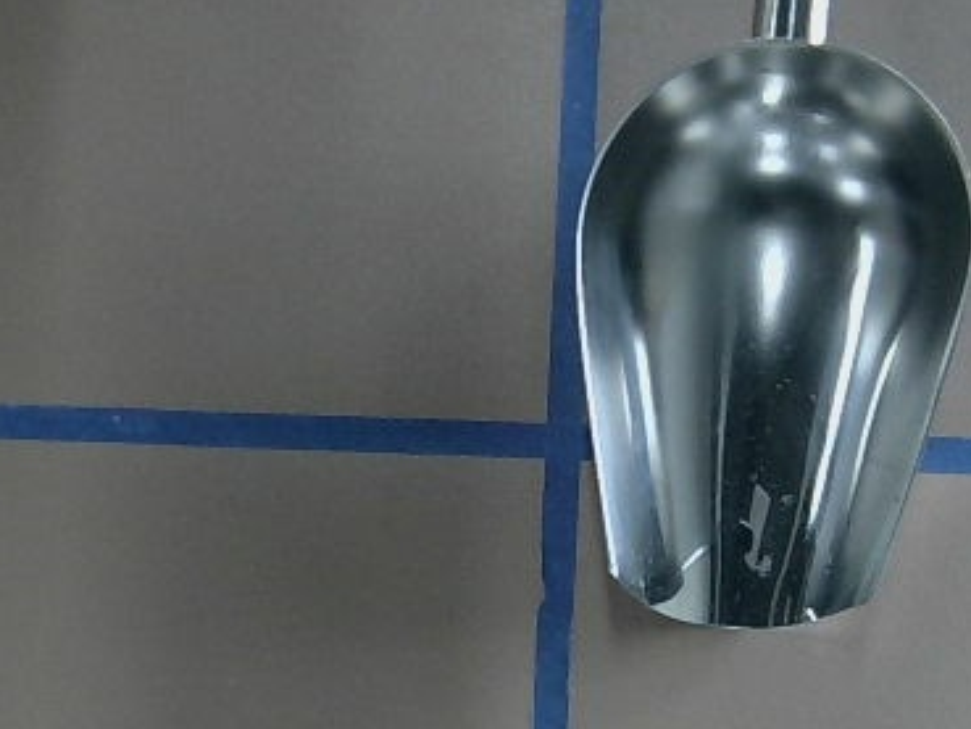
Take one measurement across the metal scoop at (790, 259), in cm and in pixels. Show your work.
Actual span ≈ 9.6 cm
Endpoints: (577, 259), (969, 259)
Apparent span = 969 - 577 = 392 px
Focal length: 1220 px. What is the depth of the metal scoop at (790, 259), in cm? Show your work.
Distance from the camera = focal length · actual span / apparent span = 1220 · 9.6 / 392 = 29.9 cm
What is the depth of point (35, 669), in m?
0.345
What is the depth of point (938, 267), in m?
0.299
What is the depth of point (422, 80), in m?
0.347
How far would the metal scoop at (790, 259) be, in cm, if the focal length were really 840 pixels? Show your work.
Distance from the camera = focal length · actual span / apparent span = 840 · 9.6 / 392 = 20.6 cm
